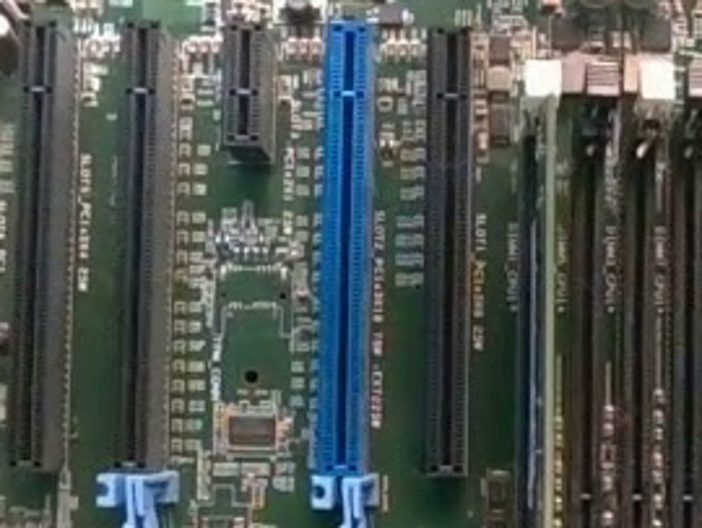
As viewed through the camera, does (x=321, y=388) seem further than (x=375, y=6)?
No

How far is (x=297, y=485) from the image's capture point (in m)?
0.21

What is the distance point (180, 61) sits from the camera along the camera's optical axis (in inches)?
9.04

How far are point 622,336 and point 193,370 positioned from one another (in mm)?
89

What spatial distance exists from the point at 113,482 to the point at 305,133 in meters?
0.08

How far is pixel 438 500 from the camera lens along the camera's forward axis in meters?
0.21

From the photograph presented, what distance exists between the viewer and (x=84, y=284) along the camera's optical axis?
223mm

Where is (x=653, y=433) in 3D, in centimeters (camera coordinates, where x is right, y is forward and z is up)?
(6.2, 20.2, -3.4)

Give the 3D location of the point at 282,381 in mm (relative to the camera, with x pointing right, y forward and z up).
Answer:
(-14, 215, -25)

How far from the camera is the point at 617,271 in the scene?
21.0 centimetres

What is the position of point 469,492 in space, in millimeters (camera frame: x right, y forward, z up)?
(24, 206, -47)

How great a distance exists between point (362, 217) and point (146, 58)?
0.177 ft

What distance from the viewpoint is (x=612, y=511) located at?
7.86 inches

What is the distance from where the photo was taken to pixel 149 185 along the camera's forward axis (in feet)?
0.70

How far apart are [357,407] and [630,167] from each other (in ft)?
0.24

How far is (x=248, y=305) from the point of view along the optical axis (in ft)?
0.72

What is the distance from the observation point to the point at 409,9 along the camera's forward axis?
0.23 metres

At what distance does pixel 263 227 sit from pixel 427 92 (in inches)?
1.73

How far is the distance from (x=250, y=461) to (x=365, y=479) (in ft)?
0.09
